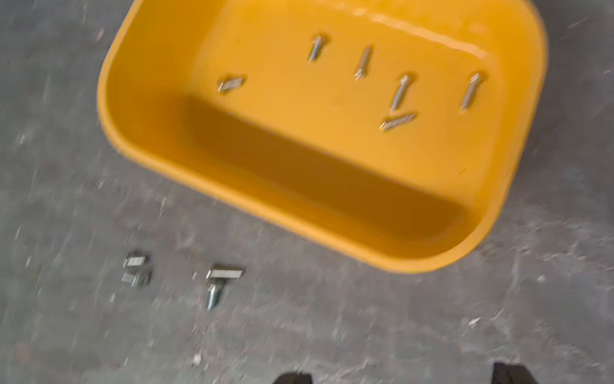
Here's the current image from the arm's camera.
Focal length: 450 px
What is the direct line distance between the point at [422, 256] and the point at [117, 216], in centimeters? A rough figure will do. Looks like 22 centimeters.
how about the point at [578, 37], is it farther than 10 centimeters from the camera Yes
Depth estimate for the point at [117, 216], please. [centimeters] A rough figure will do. 35 centimeters or so.
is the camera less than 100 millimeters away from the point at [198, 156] No
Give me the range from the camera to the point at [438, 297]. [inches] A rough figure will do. The camera is 11 inches from the point at [438, 297].
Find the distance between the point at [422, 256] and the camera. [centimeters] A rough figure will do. About 23 centimeters from the camera.
